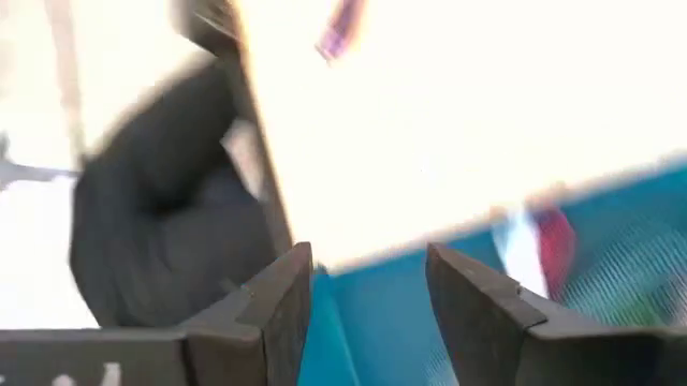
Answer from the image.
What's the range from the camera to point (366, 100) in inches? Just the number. 10.2
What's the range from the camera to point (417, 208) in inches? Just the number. 9.6
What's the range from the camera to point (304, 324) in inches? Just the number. 3.5
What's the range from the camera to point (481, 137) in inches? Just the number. 8.9
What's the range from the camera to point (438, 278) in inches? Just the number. 3.7
